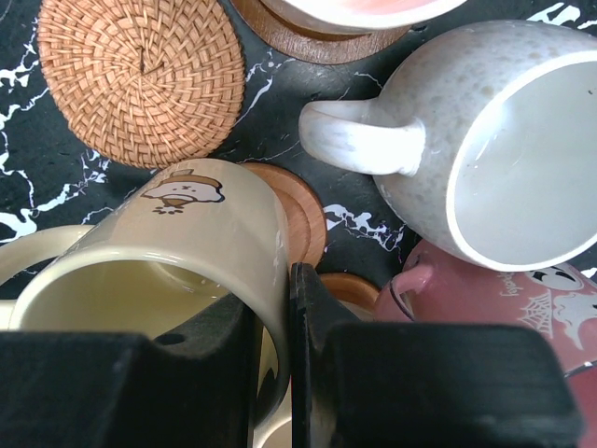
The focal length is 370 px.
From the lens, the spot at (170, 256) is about 91 mm away.
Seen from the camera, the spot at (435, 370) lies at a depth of 31 mm.
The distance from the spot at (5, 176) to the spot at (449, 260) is 247 mm.
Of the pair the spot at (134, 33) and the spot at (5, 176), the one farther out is the spot at (5, 176).
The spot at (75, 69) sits 176 mm from the camera.
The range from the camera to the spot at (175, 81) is 181 mm.
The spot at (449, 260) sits 193 mm from the camera.
